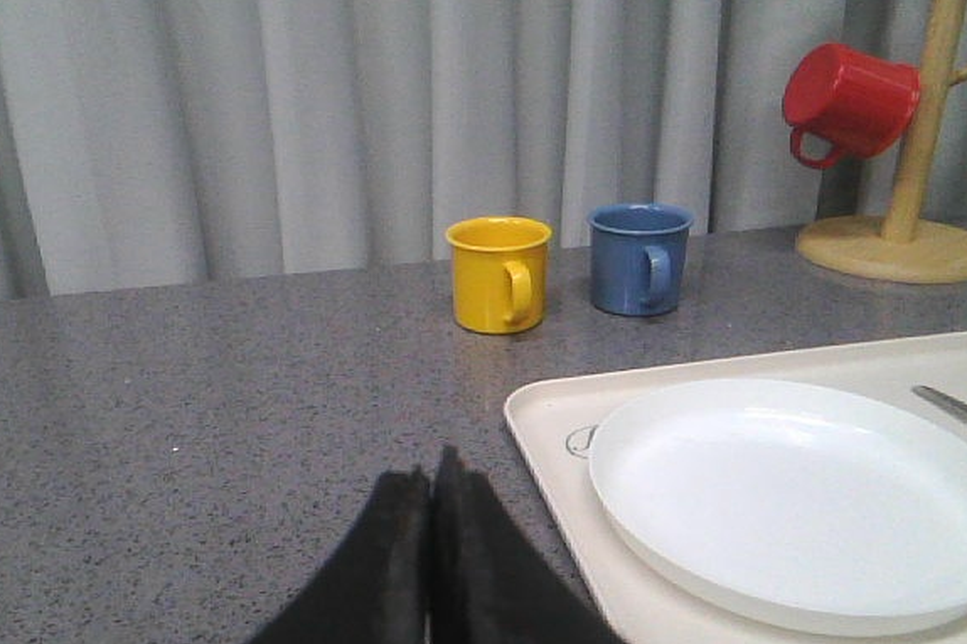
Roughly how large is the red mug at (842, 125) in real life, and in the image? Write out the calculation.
Actual span ≈ 8.5 cm
Endpoints: (830, 165), (864, 54)
Span in the image = √((864 - 830)² + (165 - 54)²) = 116 px
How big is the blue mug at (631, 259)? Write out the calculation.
Actual span ≈ 6.6 cm
Endpoints: (591, 260), (684, 258)
Span in the image = √((684 - 591)² + (260 - 258)²) = 93 px
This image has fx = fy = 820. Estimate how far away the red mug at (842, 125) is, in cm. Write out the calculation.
Distance from the camera = focal length · actual span / span in the image = 820 · 8.5 / 116 = 60.1 cm
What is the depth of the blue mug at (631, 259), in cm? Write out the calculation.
Distance from the camera = focal length · actual span / span in the image = 820 · 6.6 / 93 = 58.2 cm
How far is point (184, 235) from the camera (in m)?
0.705
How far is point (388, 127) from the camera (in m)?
0.715
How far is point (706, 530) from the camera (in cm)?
37.6
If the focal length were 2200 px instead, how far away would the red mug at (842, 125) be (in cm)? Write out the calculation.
Distance from the camera = focal length · actual span / span in the image = 2200 · 8.5 / 116 = 161.2 cm
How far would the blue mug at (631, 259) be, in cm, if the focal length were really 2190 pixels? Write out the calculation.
Distance from the camera = focal length · actual span / span in the image = 2190 · 6.6 / 93 = 155.4 cm
